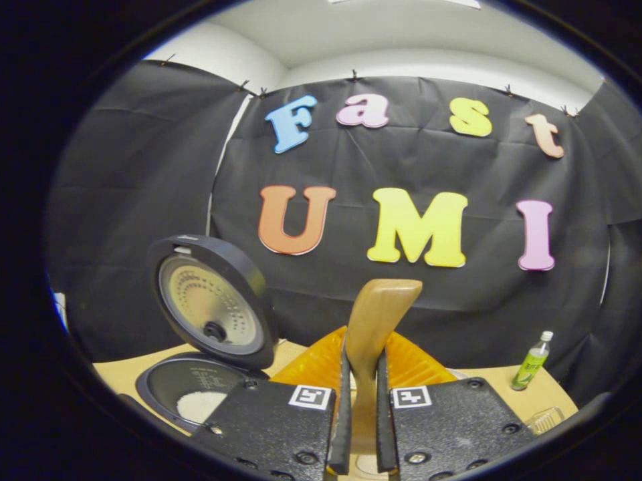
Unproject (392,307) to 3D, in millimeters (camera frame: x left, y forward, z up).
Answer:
(-33, 93, -36)

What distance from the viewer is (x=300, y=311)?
0.77 meters

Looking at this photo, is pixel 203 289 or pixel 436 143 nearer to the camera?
pixel 203 289

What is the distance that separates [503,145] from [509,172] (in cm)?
16.0

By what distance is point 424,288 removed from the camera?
66.7 centimetres

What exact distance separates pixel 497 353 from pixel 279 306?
91.4 cm

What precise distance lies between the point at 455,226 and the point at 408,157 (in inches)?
13.86

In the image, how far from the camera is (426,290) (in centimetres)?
66.5

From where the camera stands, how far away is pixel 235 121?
945 mm

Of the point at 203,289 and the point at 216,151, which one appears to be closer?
the point at 203,289

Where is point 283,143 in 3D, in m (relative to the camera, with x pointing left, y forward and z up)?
(0.182, 0.869, 0.484)

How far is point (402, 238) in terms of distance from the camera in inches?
27.96

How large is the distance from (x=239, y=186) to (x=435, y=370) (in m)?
0.99

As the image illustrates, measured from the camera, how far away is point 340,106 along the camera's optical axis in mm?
817

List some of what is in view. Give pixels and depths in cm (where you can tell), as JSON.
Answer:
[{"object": "green bottle", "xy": [531, 361]}, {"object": "rice cooker", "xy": [163, 391]}, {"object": "wooden spoon", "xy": [377, 314], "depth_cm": 9.4}]

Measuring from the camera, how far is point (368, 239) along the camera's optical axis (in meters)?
0.74

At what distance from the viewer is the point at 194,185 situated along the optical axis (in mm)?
822

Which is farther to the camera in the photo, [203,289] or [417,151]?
[417,151]
